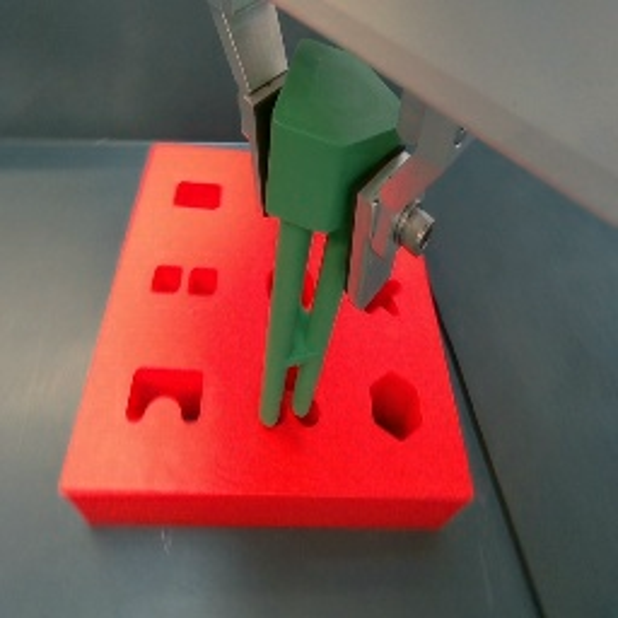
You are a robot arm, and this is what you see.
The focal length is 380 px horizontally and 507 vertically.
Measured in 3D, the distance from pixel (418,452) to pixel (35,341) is 28.3 cm.
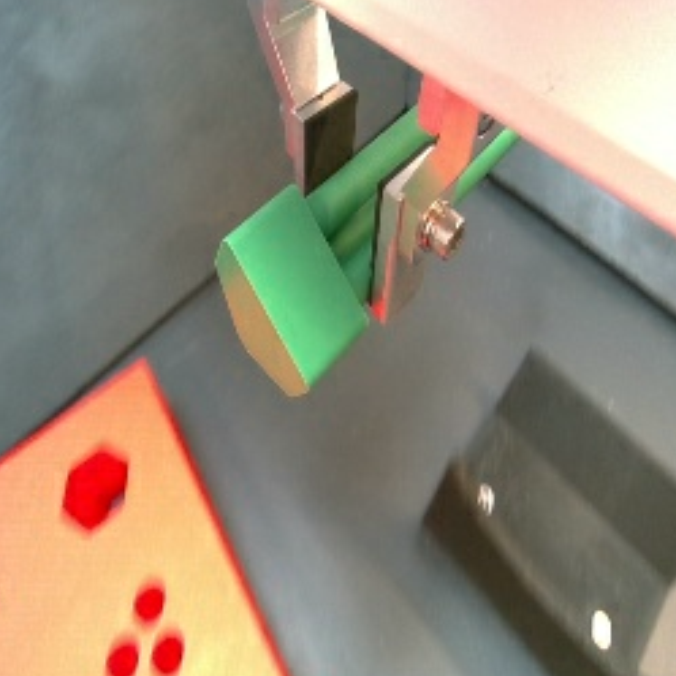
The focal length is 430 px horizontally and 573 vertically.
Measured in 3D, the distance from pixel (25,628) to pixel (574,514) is 29.7 cm.
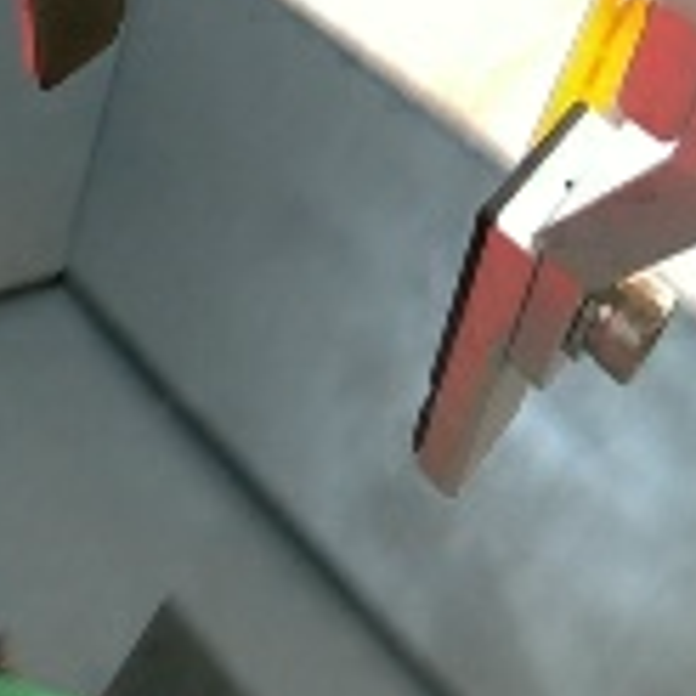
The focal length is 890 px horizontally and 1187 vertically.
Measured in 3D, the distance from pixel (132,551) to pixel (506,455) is 19.6 cm.
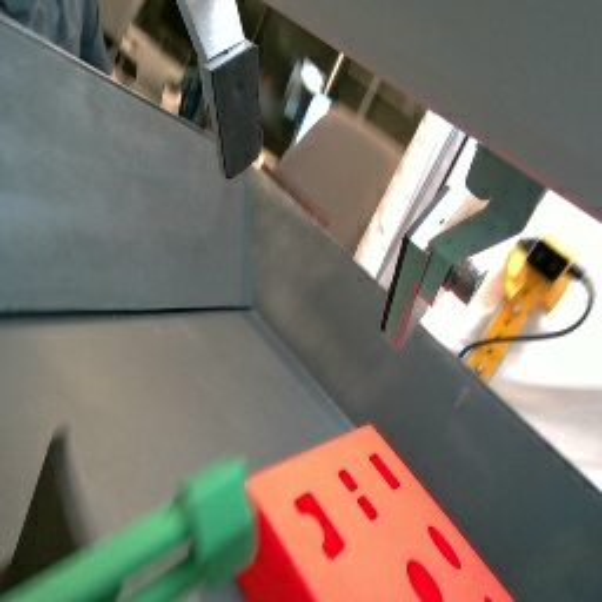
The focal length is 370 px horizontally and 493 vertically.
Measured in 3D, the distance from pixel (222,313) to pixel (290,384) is 12.9 cm.
